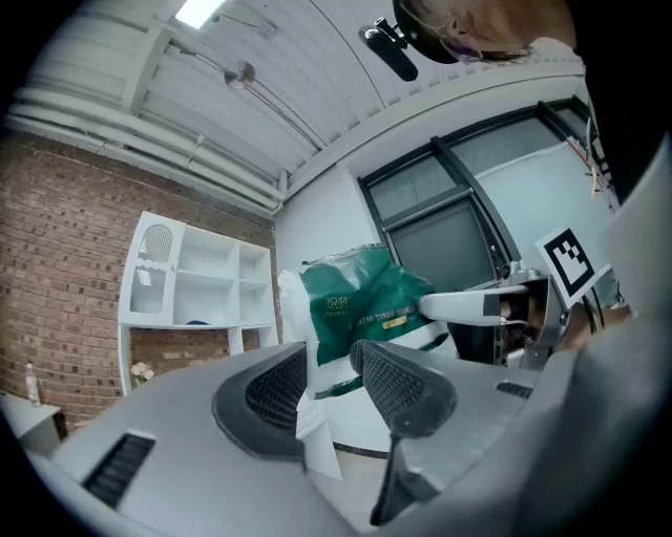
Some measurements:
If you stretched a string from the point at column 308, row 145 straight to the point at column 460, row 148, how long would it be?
Straight line: 1.57 meters.

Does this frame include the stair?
nope

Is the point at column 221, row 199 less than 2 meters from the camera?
yep

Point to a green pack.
column 361, row 300

